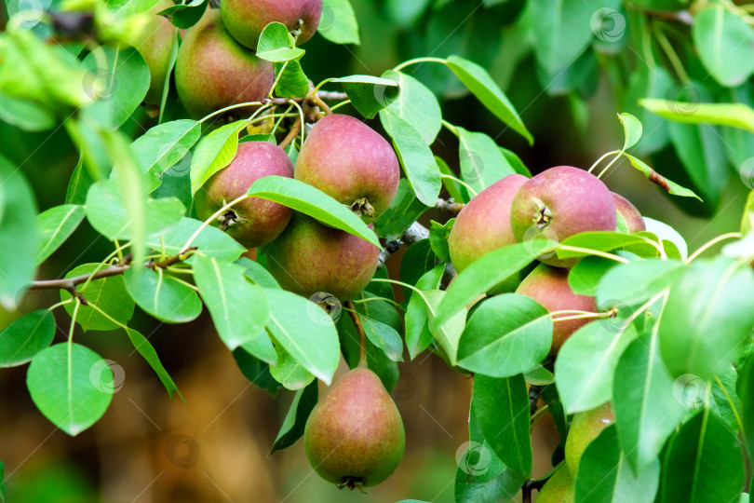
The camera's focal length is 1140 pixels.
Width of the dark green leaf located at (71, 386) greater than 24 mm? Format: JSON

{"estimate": true}

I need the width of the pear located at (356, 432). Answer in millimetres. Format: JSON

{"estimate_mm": 64}

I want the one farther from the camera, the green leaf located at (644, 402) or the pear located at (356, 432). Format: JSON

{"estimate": "pear"}

